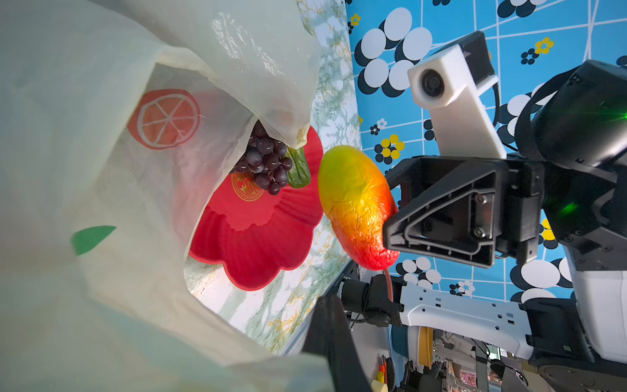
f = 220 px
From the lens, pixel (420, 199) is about 13.6 centimetres away.
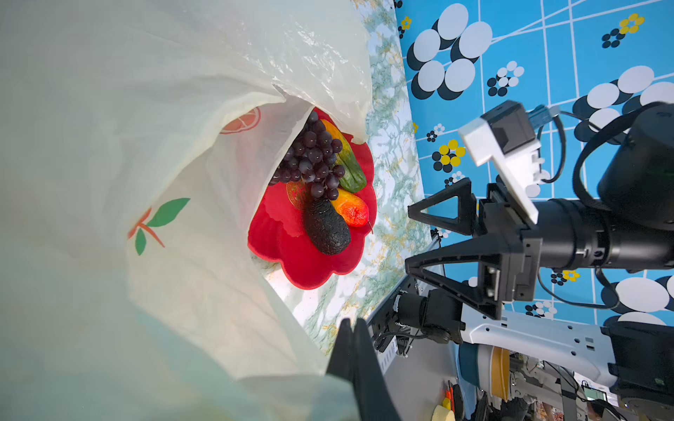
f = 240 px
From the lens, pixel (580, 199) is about 20.9 centimetres away.
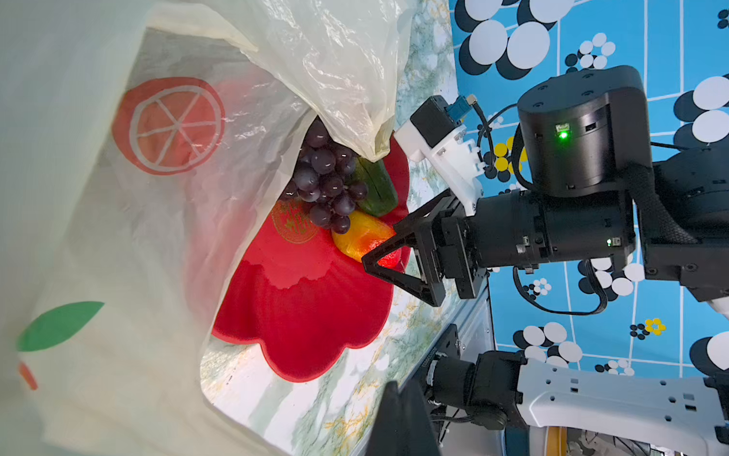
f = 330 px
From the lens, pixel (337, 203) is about 28.3 centimetres away.
